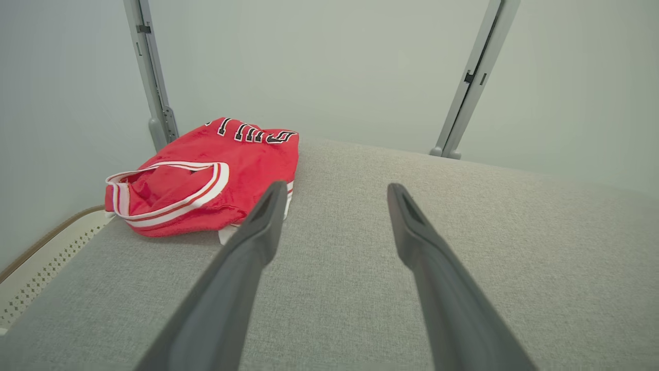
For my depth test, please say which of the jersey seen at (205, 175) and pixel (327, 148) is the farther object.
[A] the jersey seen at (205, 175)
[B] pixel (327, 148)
[B] pixel (327, 148)
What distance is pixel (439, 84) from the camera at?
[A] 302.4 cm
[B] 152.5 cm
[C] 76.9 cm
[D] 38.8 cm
[C] 76.9 cm
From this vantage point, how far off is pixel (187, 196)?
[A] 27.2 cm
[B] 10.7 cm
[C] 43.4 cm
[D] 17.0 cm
[A] 27.2 cm
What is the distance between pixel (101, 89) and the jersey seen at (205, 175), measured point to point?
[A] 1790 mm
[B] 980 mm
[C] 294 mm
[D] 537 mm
[D] 537 mm
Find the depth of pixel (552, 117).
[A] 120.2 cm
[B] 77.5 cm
[B] 77.5 cm
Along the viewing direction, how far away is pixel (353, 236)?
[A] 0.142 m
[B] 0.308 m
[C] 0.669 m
[B] 0.308 m
